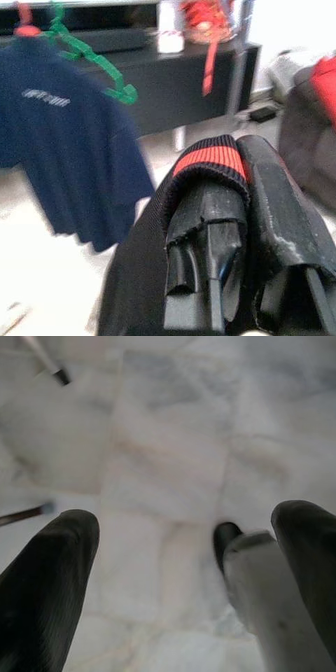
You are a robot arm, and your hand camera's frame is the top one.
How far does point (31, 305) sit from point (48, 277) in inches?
3.65

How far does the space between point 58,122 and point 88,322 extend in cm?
62.4

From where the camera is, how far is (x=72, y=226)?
79.4 cm

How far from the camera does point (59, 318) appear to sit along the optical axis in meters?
0.879

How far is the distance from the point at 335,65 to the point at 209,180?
1.036m

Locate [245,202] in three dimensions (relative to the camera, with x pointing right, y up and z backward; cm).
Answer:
(1.7, -0.8, -6.1)

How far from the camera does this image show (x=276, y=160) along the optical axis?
73mm

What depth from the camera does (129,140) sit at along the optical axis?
505mm

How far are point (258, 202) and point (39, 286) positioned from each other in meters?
1.068

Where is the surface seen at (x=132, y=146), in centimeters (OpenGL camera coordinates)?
(-6.3, 3.9, -51.0)

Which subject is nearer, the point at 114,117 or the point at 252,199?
the point at 252,199

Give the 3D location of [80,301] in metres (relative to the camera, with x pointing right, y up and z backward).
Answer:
(-0.273, -0.420, -0.914)

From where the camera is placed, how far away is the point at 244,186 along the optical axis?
2.41 inches

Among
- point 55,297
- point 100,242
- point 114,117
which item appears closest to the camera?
point 114,117

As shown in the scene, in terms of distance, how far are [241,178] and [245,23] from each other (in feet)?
2.855

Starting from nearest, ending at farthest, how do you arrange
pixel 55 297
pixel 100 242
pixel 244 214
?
pixel 244 214 < pixel 100 242 < pixel 55 297

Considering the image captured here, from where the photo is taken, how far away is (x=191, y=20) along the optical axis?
1329mm

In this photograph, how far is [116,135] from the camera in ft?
1.641

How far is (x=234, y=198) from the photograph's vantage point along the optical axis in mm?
60

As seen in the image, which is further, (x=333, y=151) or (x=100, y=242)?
(x=333, y=151)

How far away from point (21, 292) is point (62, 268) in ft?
0.438

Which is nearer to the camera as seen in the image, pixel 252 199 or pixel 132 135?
pixel 252 199

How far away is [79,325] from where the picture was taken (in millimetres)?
861
